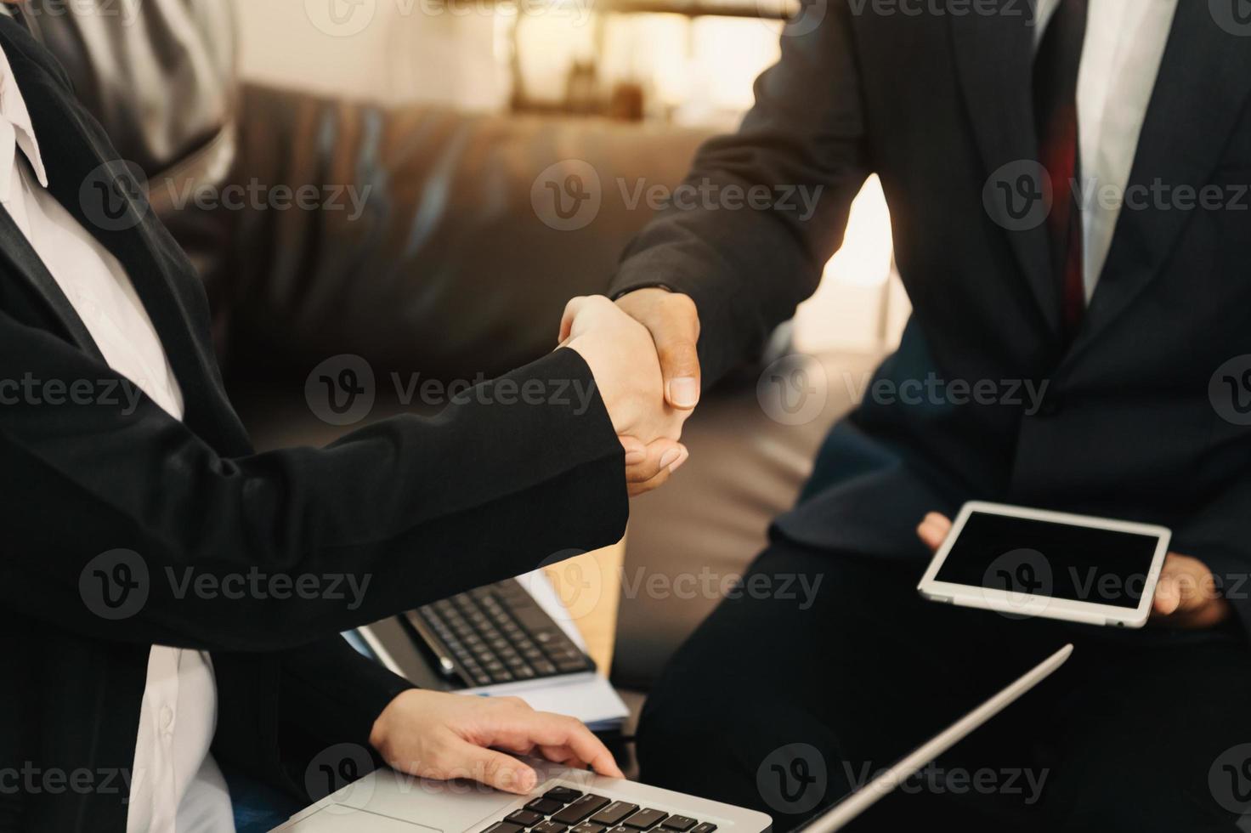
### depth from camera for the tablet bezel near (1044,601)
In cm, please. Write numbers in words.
One hundred sixty-seven centimetres

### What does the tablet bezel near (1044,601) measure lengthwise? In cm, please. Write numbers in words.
Nineteen centimetres

